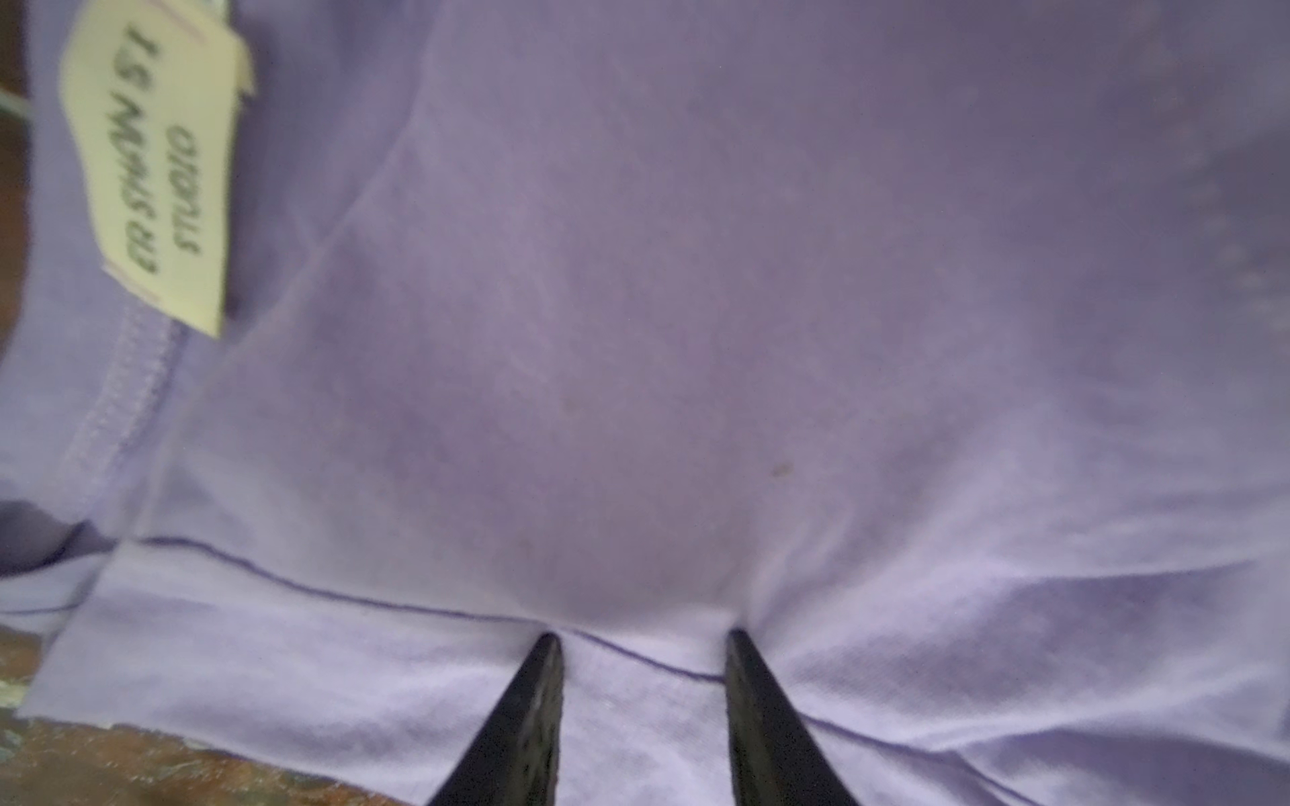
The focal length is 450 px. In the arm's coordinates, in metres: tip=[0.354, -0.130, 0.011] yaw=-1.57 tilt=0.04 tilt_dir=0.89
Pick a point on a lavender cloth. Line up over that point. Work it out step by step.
Lavender cloth: at (772, 317)
Spot straight below the gripper: (639, 652)
Gap right in the image ≈ 0.020 m
Gap up in the image ≈ 0.068 m
Image right, in the arm's axes = (cos(yaw), sin(yaw)) = (cos(-1.57), sin(-1.57)) = (0.001, -1.000)
Image up, in the arm's axes = (-sin(yaw), cos(yaw)) = (1.000, 0.001)
Move = gap right × image right + gap up × image up = 0.020 × (0.001, -1.000) + 0.068 × (1.000, 0.001) = (0.068, -0.020) m
Goal = tip + move = (0.354, -0.130) + (0.068, -0.020) = (0.422, -0.150) m
Distance to move = √(0.068² + (-0.020)²) = 0.071 m
Lined up already (within 0.02 m)? 0.071 ≥ 0.02, so no
